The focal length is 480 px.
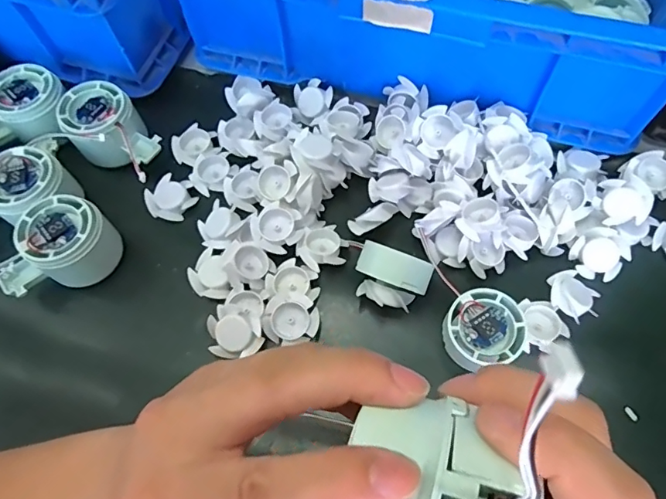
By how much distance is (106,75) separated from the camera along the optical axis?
0.45 m

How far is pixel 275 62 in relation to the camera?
0.44 metres

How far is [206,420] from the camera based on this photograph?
0.14m

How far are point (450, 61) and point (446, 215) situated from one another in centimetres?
13.6

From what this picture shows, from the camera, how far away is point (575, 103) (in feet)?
1.26

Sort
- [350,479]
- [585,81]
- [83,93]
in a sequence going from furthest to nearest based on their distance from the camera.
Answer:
1. [83,93]
2. [585,81]
3. [350,479]

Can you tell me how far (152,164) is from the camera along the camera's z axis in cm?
42.4

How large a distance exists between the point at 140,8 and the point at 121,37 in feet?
0.11

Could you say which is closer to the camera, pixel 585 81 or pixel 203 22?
pixel 585 81

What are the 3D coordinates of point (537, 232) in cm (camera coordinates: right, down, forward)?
(15.8, -1.3, 36.5)

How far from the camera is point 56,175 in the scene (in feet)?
1.26

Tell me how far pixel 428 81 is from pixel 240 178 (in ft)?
0.60

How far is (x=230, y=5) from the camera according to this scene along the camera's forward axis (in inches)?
15.51

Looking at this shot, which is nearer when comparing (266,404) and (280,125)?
(266,404)

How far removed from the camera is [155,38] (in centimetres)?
46.2

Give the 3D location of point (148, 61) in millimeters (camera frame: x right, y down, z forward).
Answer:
(-172, -176, 459)

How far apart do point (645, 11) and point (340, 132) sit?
271mm

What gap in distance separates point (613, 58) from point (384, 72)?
179mm

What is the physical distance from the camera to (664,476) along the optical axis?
0.31m

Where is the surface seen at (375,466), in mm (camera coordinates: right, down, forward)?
(10, 52, 115)

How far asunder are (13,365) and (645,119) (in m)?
0.53

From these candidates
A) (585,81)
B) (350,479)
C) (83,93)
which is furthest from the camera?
(83,93)

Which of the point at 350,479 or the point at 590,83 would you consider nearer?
the point at 350,479
